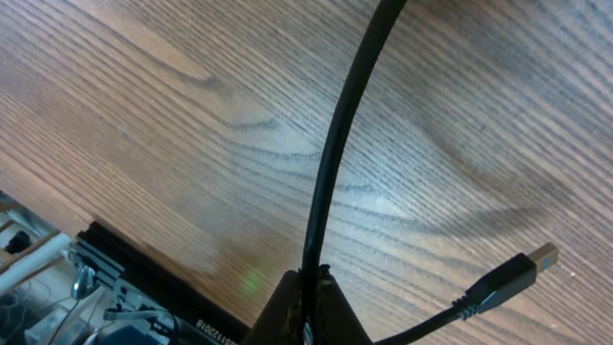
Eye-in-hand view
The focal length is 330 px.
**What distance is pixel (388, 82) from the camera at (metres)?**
0.145 m

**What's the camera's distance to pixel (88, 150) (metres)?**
0.252 m

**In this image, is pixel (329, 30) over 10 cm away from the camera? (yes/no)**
Yes

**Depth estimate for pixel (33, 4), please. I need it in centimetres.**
19.6 cm

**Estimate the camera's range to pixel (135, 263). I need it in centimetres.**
28.5 cm

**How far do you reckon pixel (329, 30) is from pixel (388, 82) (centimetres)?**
3.4 cm

